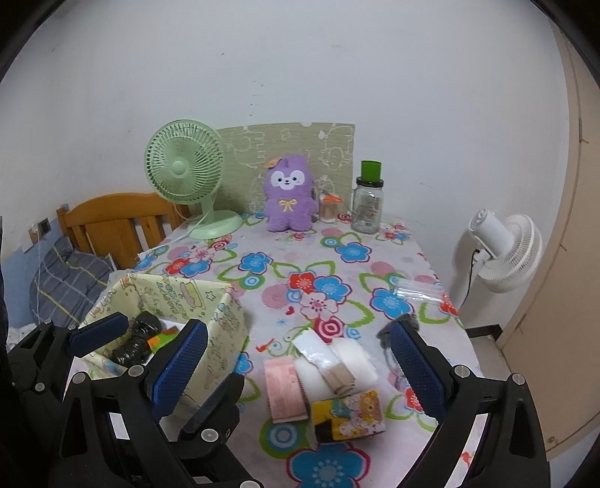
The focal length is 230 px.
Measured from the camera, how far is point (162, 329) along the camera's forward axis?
0.949 ft

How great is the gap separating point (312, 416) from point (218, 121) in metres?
0.74

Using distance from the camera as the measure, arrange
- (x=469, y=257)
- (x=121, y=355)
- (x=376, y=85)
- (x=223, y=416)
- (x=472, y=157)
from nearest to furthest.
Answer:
(x=223, y=416)
(x=121, y=355)
(x=376, y=85)
(x=472, y=157)
(x=469, y=257)

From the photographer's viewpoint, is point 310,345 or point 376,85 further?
point 376,85

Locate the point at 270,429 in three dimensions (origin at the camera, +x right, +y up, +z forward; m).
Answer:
(-0.030, -0.191, 0.203)

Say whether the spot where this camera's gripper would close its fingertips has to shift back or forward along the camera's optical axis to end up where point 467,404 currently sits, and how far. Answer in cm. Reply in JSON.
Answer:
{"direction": "back", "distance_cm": 8.3}

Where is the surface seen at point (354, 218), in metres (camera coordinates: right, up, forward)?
(0.147, 0.101, 0.588)

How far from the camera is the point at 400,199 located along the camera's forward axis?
673mm

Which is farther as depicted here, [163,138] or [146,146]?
[146,146]

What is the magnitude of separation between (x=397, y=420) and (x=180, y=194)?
0.60 meters

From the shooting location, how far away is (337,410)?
7.60 inches

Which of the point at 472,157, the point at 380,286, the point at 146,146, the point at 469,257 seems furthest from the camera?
the point at 469,257

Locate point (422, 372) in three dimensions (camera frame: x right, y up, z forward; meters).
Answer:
(0.050, -0.046, 0.074)

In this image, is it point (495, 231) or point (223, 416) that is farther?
point (495, 231)

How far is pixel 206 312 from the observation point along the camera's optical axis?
294 mm

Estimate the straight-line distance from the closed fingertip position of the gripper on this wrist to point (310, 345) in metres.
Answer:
0.14

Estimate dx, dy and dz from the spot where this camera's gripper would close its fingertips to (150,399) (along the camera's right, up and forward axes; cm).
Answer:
(-5.2, -1.3, -7.3)

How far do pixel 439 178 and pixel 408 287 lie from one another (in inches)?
17.87

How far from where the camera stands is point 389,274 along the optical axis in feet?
1.44

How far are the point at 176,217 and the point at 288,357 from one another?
2.166 ft

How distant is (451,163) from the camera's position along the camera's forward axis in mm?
581

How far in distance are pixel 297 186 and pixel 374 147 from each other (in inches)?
10.48

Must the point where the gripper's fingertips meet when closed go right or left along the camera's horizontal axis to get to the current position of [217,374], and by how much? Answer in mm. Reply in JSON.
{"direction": "left", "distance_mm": 88}

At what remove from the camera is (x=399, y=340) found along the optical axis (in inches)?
3.93

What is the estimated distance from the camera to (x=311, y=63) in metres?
0.48

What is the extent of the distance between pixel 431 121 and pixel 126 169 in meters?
1.08

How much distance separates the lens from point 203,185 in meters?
0.49
